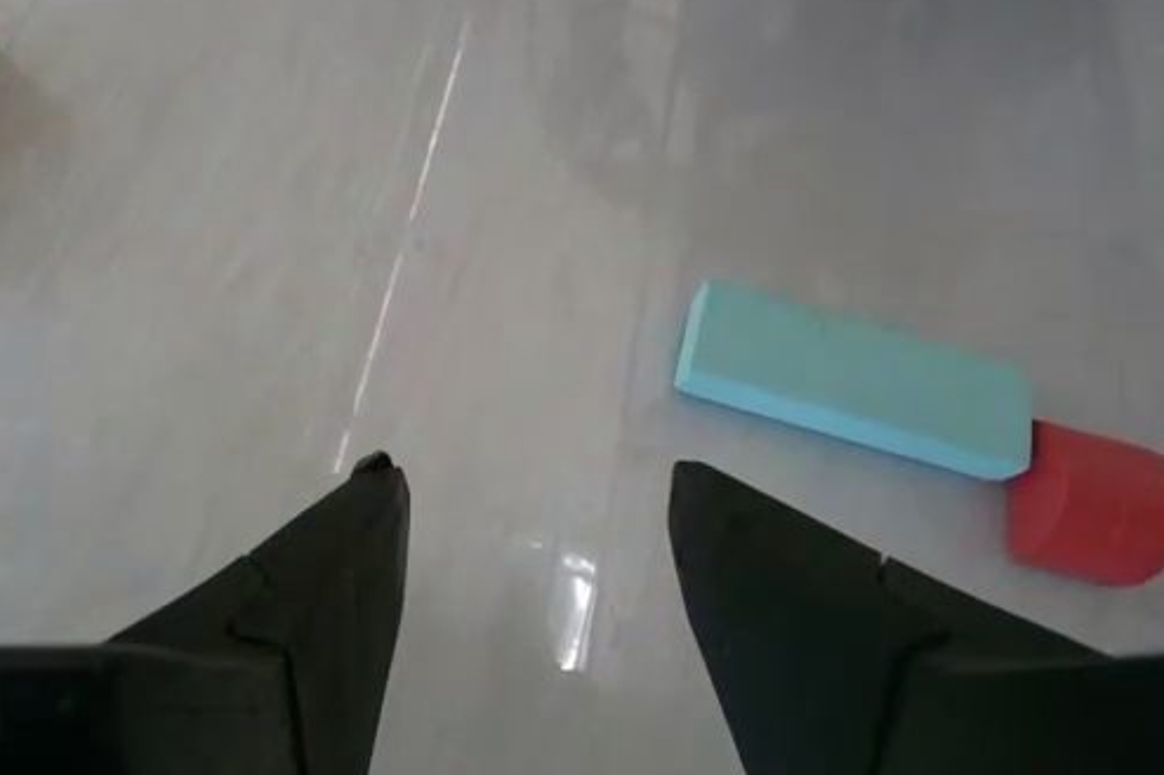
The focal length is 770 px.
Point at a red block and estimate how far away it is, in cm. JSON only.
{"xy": [1096, 505], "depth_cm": 18.5}
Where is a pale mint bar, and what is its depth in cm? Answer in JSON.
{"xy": [854, 380], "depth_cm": 19.9}
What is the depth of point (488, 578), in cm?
19.1
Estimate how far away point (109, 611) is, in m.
0.184
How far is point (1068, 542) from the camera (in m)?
0.186
